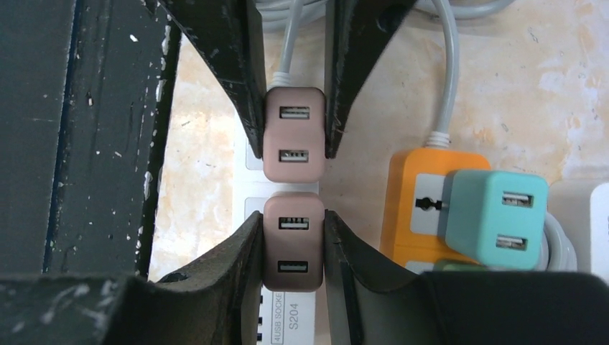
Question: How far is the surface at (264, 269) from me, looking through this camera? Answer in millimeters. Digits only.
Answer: 128

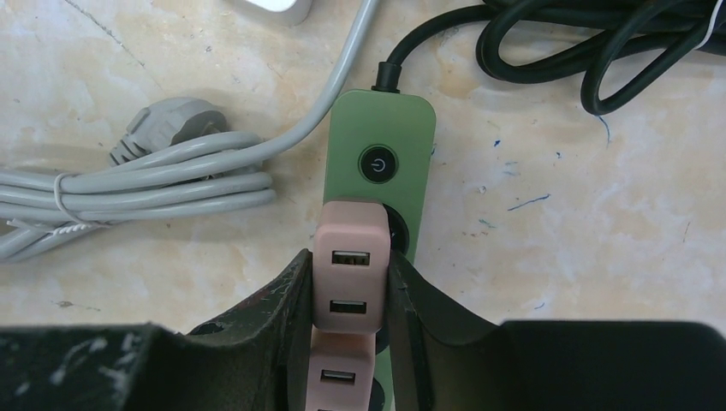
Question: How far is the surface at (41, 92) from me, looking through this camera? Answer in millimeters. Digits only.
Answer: 173

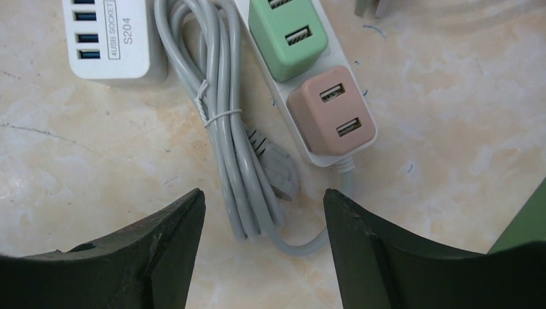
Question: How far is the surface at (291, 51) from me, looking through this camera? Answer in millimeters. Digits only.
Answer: 128

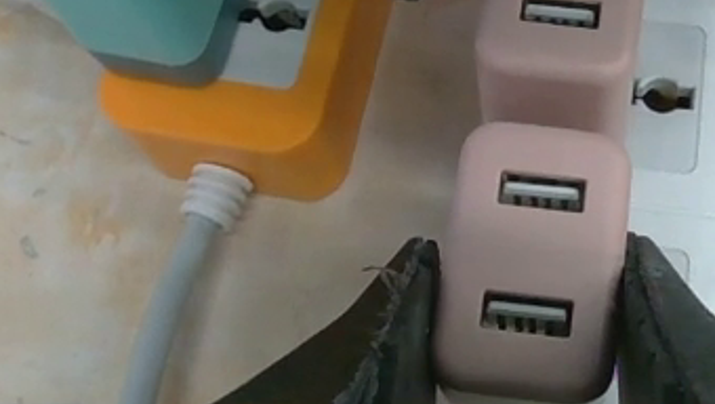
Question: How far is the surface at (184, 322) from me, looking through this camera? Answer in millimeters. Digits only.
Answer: 216

